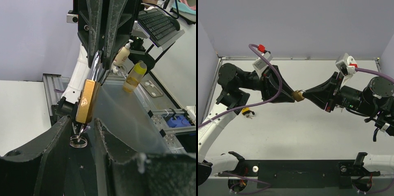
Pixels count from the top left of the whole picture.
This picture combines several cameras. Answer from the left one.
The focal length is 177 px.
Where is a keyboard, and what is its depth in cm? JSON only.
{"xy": [159, 24], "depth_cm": 76.0}
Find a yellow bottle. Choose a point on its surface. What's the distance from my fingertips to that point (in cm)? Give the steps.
Where the fingertips would meet: pixel (81, 120), depth ≈ 14.9 cm
Yellow bottle: pixel (134, 76), depth ≈ 95.2 cm
Forward = object depth - fingertip depth = 95.2 - 14.9 = 80.3 cm
Right of the fingertips ≈ 25.8 cm
Down from the fingertips ≈ -14.6 cm
Straight-line distance = sqrt(forward^2 + right^2 + down^2) = sqrt(80.3^2 + 25.8^2 + (-14.6)^2) = 85.6 cm
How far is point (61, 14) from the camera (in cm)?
68.9
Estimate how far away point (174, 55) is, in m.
2.55
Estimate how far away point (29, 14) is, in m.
0.66
